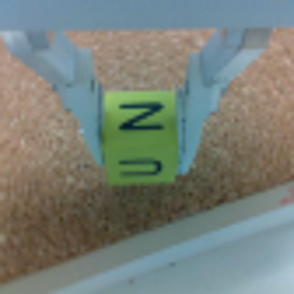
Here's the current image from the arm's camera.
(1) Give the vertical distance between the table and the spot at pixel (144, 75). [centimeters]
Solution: 0.0
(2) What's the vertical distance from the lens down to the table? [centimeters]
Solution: 19.7
